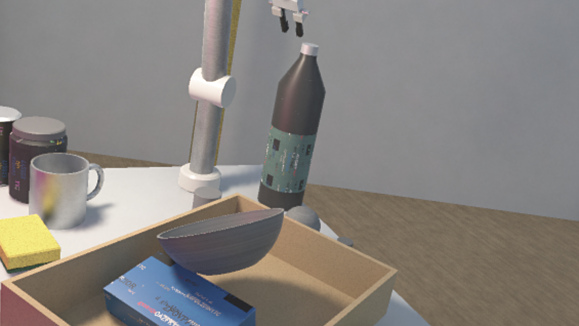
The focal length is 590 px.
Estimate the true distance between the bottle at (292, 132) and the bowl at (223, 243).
Roughly 15.5 inches in a straight line.

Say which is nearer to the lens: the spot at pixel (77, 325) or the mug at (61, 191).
Going with the spot at pixel (77, 325).

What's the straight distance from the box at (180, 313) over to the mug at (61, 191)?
The distance is about 12.3 inches.

